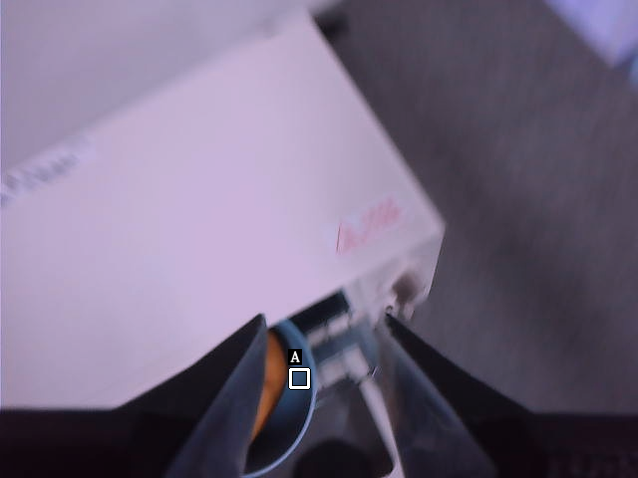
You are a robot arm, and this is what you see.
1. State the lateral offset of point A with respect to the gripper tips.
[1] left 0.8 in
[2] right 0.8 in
1
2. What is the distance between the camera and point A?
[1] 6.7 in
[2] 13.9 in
2
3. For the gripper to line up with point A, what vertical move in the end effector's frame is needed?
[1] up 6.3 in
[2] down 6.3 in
2
